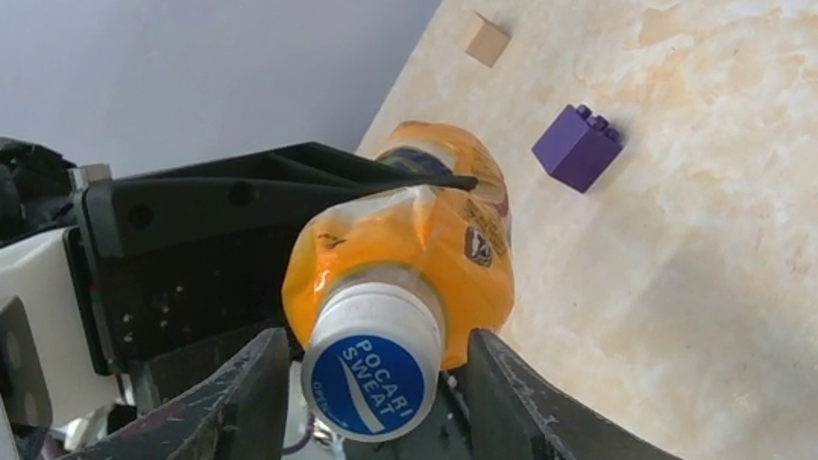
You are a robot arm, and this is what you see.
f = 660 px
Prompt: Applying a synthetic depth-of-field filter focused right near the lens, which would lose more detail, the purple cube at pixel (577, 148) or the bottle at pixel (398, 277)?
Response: the purple cube

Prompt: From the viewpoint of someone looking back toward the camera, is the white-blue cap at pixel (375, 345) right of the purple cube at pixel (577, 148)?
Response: yes

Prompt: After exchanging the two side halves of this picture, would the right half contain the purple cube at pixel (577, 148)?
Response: no

